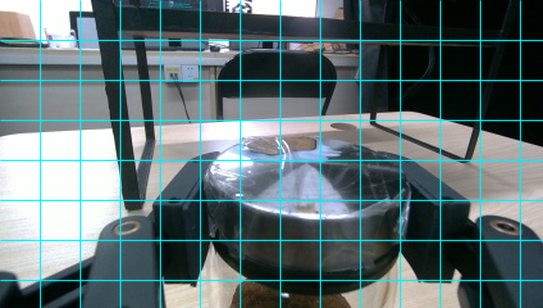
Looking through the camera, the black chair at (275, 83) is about 958 mm away.
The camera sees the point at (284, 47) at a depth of 1939 mm.
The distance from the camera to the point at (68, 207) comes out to 244 mm.
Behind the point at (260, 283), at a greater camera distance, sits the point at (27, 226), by 149 mm.
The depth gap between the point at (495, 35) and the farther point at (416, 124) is 255 mm.
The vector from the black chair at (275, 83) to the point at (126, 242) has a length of 936 mm.
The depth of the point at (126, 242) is 62 mm.
